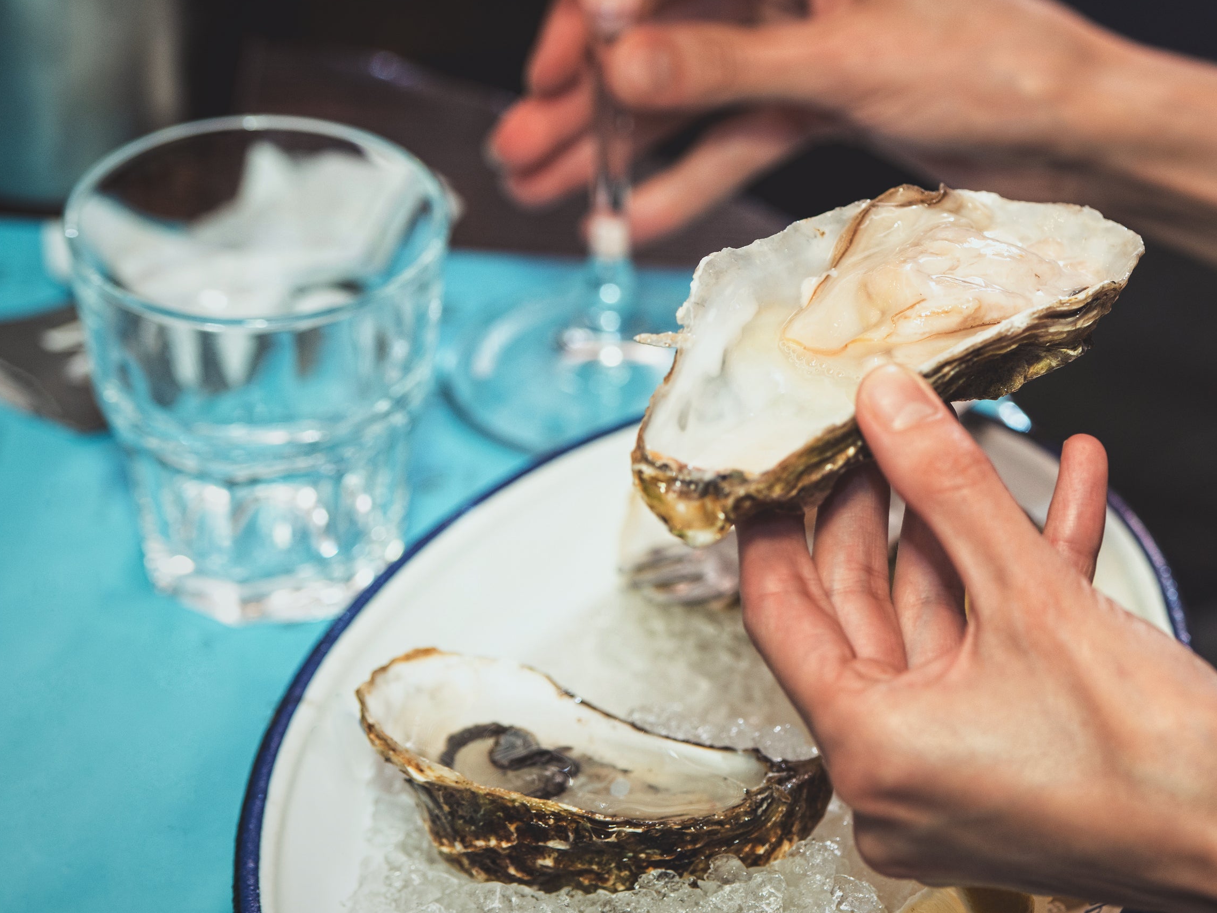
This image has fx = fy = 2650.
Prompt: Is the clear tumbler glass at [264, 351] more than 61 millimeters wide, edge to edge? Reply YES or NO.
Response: YES

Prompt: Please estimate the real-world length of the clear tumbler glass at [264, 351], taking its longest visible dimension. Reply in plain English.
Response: 113 millimeters, roughly.

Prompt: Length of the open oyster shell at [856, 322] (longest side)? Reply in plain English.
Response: Around 97 millimeters long.

